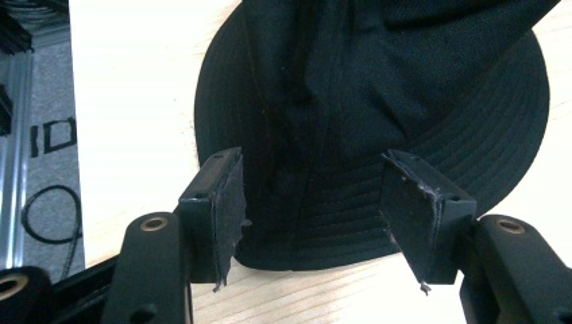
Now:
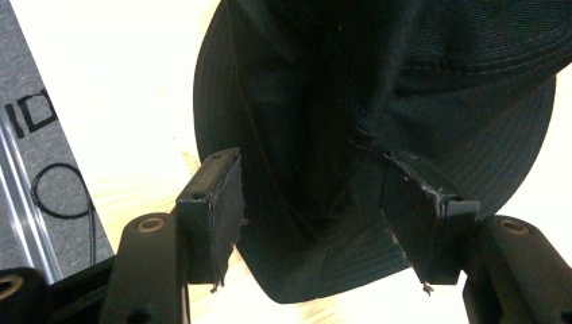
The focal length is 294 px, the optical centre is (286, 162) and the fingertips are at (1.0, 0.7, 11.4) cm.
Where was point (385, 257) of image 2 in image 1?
[372, 242]
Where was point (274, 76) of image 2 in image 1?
out of view
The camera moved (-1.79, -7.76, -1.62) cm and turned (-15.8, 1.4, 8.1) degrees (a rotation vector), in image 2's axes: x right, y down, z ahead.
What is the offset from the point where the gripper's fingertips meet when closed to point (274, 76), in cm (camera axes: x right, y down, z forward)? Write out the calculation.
Match in image 1: out of view, so can't triangulate
Estimated depth ≈ 12.9 cm
Right of the camera = (x − centre x) × depth ÷ focal length = (274 − 286) × 12.9 ÷ 294 = -0.5 cm
Down from the camera = (y − centre y) × depth ÷ focal length = (76 − 162) × 12.9 ÷ 294 = -3.8 cm
From the fingertips = (right, down, depth) − fingertips = (-0.5, -3.8, 12.9) − (1.0, 0.7, 11.4) = (-1.5, -4.5, 1.5) cm
Would closing now pinch that exact spot? no
